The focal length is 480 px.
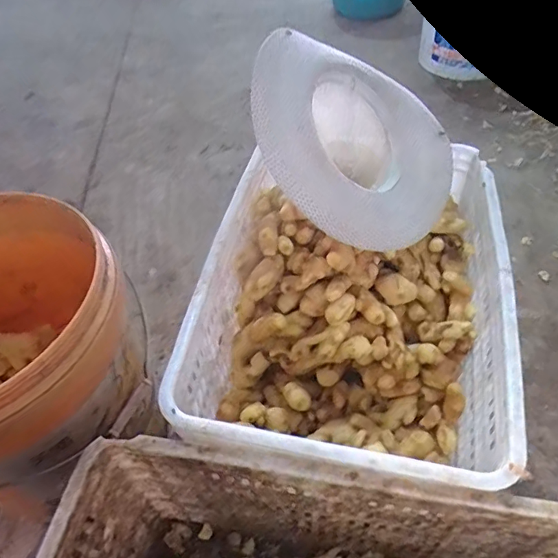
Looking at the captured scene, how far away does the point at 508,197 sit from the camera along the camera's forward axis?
1.096 metres

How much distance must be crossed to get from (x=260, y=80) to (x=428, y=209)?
11.45 inches

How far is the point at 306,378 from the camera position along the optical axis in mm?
720

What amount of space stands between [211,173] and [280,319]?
0.702 m

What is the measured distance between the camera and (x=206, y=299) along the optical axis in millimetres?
591

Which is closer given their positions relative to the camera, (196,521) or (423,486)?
(423,486)

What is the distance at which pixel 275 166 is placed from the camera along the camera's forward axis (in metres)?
0.585

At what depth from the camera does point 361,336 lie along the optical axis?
2.119 ft

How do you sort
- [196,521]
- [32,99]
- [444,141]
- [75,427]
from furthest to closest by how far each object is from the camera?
[32,99]
[444,141]
[196,521]
[75,427]

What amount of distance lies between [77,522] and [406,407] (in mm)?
424

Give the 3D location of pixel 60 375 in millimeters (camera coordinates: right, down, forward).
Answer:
(-208, 92, 457)

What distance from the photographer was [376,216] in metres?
0.640

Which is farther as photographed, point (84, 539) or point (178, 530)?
point (178, 530)

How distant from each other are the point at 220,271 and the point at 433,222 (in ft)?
1.010

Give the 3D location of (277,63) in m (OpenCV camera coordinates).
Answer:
(-0.002, -0.264, 0.590)

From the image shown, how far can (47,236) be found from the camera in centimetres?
64.7

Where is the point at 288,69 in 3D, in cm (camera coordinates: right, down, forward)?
(1.1, -26.0, 59.5)

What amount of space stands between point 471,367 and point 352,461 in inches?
10.29

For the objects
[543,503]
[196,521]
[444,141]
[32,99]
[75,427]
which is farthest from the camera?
[32,99]

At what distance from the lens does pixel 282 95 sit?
589 mm

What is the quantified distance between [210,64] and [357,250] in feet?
3.866

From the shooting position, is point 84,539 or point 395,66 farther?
point 395,66

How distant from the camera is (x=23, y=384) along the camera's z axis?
1.412 feet
